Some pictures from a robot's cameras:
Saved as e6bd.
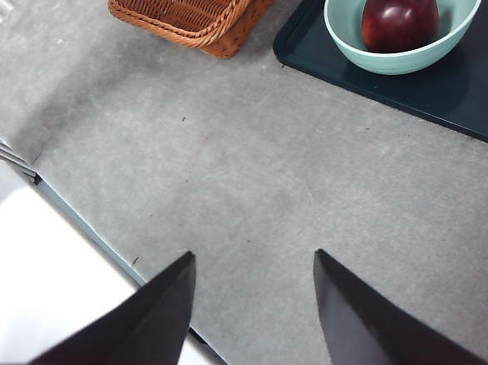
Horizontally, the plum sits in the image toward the right.
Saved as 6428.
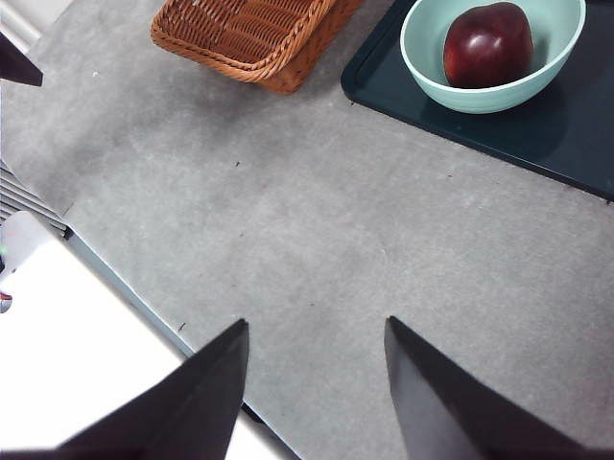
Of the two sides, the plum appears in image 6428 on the right.
